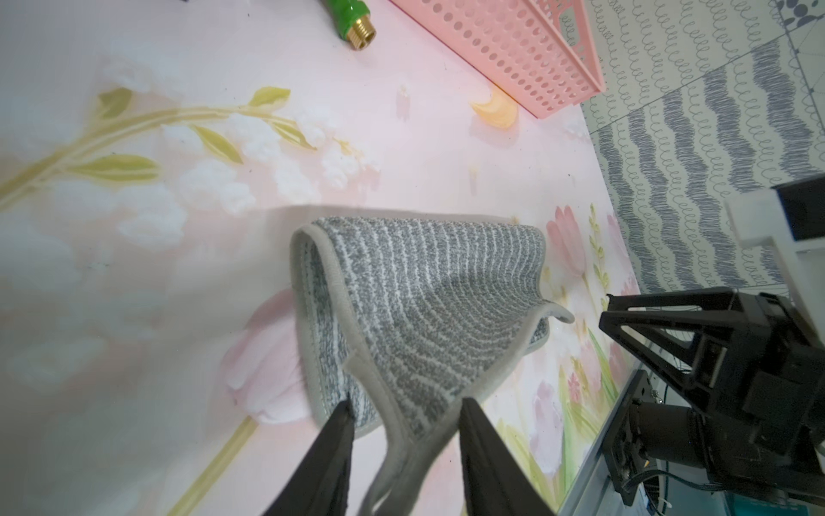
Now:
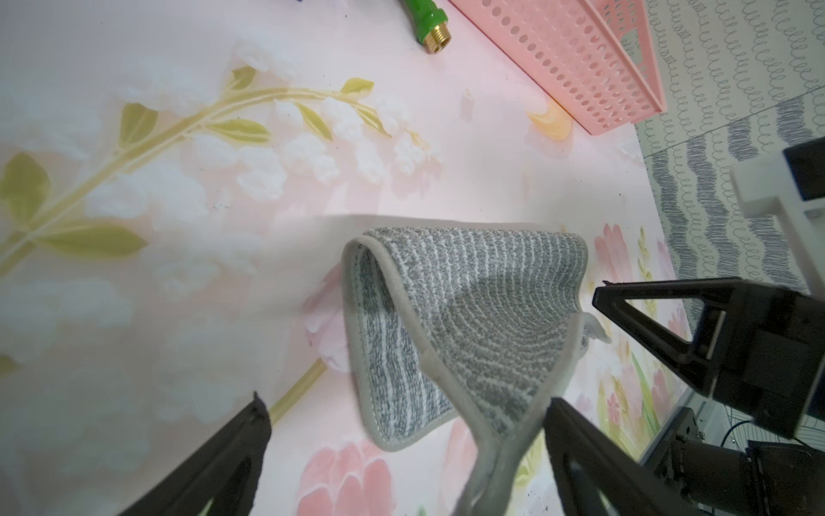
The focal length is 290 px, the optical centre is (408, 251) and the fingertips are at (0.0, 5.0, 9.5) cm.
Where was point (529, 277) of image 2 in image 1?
[491, 268]
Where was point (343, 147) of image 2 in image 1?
[257, 169]
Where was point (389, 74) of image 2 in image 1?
[309, 77]
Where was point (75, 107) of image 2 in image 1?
out of view
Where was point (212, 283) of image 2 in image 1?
[97, 359]
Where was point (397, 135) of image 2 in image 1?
[324, 146]
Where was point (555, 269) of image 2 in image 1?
[516, 260]
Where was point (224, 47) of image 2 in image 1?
[84, 67]
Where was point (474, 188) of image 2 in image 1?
[417, 191]
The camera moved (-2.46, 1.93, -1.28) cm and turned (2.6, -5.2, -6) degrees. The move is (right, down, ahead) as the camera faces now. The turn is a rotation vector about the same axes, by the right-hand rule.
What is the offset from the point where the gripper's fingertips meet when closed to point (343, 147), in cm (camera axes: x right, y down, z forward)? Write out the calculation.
In image 1: (257, 169)
Lens distortion: small
Without the rotation = (257, 169) rotated by (-2.6, 5.2, 6) degrees = (299, 173)
Parallax in x = 299 - 343 = -44 px
Pixels from centre = 299 - 408 = -109 px
Depth = (focal length * move right - pixels from centre * move ahead) / parallax = (290 * (-2.46) - (-109) * (-1.28)) / (-44) = (-713.4 - 139.52) / (-44) = -852.92 / (-44) = 19.4 cm
Right of the camera: about -4.4 cm
Down from the camera: about -6.6 cm
Offset = (right, down, depth) - fingertips = (-4.4, -6.6, 19.4) - (0.0, 5.0, 9.5) = (-4.4, -11.6, 9.9) cm
Between the fingers? no
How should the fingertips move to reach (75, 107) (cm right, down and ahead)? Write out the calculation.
In image 1: out of view, so can't triangulate
Depth: about 12.2 cm
Right of the camera: about -14.1 cm
Down from the camera: about -5.7 cm
Offset = (right, down, depth) - fingertips = (-14.1, -5.7, 12.2) - (0.0, 5.0, 9.5) = (-14.1, -10.7, 2.7) cm
Between the fingers? no
